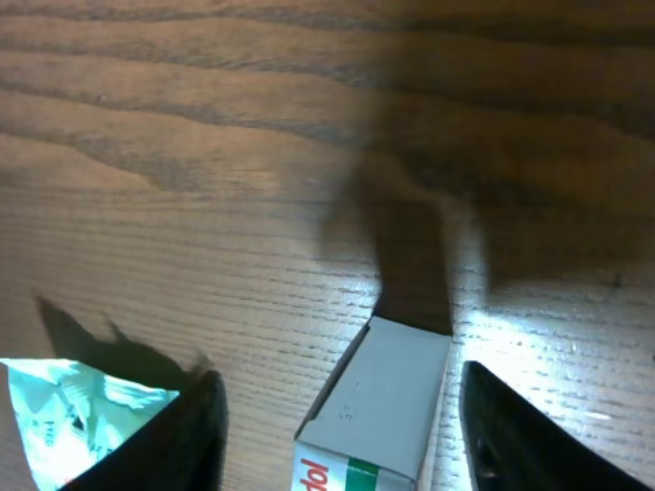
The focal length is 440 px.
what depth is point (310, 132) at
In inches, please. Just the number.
4.5
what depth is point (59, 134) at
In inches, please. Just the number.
5.8
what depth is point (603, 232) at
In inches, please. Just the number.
3.8
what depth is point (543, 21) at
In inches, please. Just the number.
3.5
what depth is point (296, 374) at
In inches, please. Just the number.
5.6
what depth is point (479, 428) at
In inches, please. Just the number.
3.3
